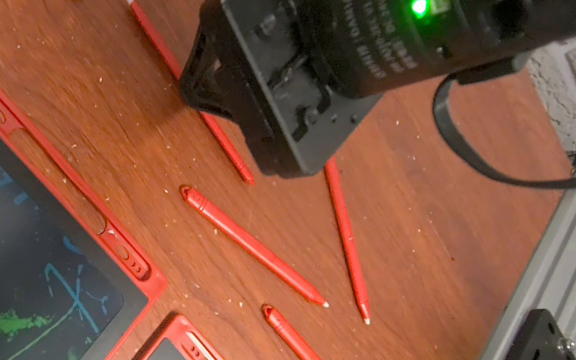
What depth would a depth sensor at the camera report for pixel [9, 263], in centimeters?
The estimated depth of pixel [9, 263] from the camera is 16.1 cm.

whats closer to the camera pixel [42, 272] or pixel [459, 188]
Out of pixel [42, 272] and pixel [459, 188], closest to the camera is pixel [42, 272].

What's the camera depth reading for pixel [506, 330], in centimeters?
Pixel [506, 330] is at a depth of 39.7 cm.

depth from camera for pixel [271, 344]
Give it in centimeters.
The camera depth at pixel [271, 344] is 24.6 cm.

Under 33 cm from the camera, pixel [332, 118]?
yes

Tell me if pixel [31, 329] is beyond 40 cm from the camera.
no

